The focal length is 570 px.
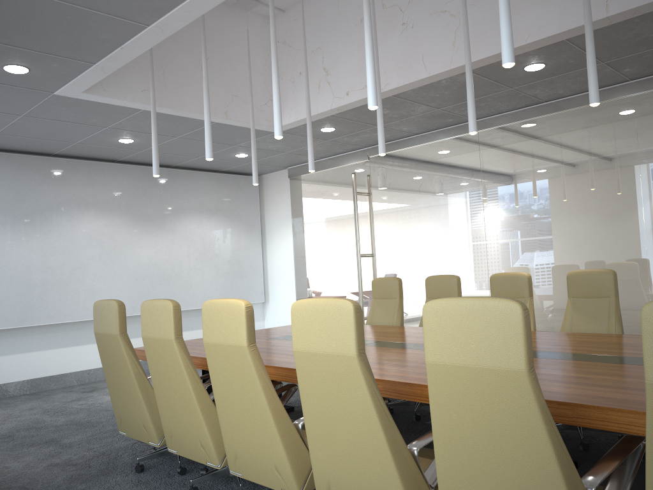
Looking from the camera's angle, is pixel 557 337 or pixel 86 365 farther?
pixel 86 365

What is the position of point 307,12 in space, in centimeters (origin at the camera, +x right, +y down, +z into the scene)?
(-24, -296, 719)

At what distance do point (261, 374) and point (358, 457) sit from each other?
0.73 metres

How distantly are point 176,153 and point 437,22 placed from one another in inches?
187

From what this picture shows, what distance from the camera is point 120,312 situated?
4249 mm

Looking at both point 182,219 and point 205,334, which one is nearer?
point 205,334

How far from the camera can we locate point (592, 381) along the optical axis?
2.87 meters

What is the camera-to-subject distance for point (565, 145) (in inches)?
278

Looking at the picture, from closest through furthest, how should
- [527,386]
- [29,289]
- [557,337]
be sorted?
[527,386] → [557,337] → [29,289]

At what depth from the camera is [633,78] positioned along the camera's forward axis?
6429 millimetres

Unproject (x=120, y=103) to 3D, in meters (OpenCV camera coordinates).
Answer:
(-2.26, -1.56, 6.23)

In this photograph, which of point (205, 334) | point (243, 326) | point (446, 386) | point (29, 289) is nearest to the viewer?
point (446, 386)

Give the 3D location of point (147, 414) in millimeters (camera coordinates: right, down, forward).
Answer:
(-1347, 1275, 4259)

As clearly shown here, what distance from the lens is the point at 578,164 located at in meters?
6.96

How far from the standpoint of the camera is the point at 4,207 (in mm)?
7928

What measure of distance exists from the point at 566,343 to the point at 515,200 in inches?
145

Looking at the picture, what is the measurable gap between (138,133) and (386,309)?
13.3ft

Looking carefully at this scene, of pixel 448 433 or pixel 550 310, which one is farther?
pixel 550 310

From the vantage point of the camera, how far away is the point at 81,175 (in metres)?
8.73

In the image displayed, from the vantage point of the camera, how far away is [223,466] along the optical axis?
12.2 ft

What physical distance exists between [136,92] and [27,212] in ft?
10.4

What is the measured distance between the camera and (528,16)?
203 inches

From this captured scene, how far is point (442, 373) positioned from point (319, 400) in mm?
793
